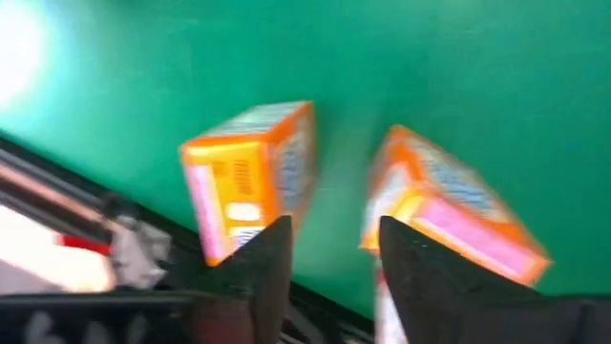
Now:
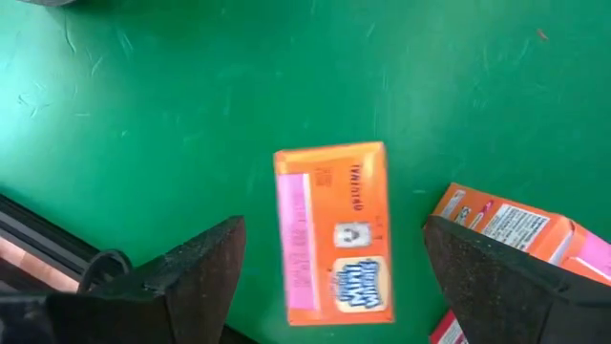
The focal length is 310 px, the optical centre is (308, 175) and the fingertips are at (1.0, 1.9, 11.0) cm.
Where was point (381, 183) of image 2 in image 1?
[263, 175]
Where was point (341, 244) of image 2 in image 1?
[235, 217]
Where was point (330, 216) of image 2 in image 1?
[227, 197]
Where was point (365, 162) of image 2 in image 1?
[249, 157]
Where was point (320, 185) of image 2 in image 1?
[218, 175]
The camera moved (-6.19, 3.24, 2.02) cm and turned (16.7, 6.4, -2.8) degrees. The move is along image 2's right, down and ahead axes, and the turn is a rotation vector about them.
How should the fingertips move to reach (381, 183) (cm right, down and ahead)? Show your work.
In image 1: (263, 175)
Lens distortion: small
Without the rotation = (263, 175) rotated by (-16.7, -6.4, 2.8) degrees = (222, 266)
Shift in x = 222 − 381 = -159 px
Pixels from centre = 222 − 308 = -86 px
Depth = (focal length × move right − pixels from centre × move ahead) ÷ shift = (310 × (-6.19) − (-86) × 2.02) ÷ (-159) = (-1918.9 − (-173.72)) ÷ (-159) = -1745.18 ÷ (-159) = 11.0 cm
Right of the camera = (x − centre x) × depth ÷ focal length = (381 − 308) × 11.0 ÷ 310 = 2.6 cm
Down from the camera = (y − centre y) × depth ÷ focal length = (183 − 175) × 11.0 ÷ 310 = 0.3 cm
Offset = (right, down, depth) − fingertips = (2.6, 0.3, 11.0) − (1.0, 1.9, 11.0) = (1.6, -1.6, 0.0) cm
Between the fingers? maybe
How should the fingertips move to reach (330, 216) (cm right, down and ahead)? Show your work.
In image 1: (227, 197)
Lens distortion: small
Without the rotation = (227, 197) rotated by (-16.7, -6.4, 2.8) degrees = (178, 290)
Shift in x = 178 − 330 = -152 px
Pixels from centre = 178 − 308 = -130 px
Depth = (focal length × move right − pixels from centre × move ahead) ÷ shift = (310 × (-6.19) − (-130) × 2.02) ÷ (-152) = (-1918.9 − (-262.6)) ÷ (-152) = -1656.3 ÷ (-152) = 10.9 cm
Right of the camera = (x − centre x) × depth ÷ focal length = (330 − 308) × 10.9 ÷ 310 = 0.8 cm
Down from the camera = (y − centre y) × depth ÷ focal length = (216 − 175) × 10.9 ÷ 310 = 1.4 cm
Offset = (right, down, depth) − fingertips = (0.8, 1.4, 10.9) − (1.0, 1.9, 11.0) = (-0.2, -0.5, -0.1) cm
Between the fingers? yes
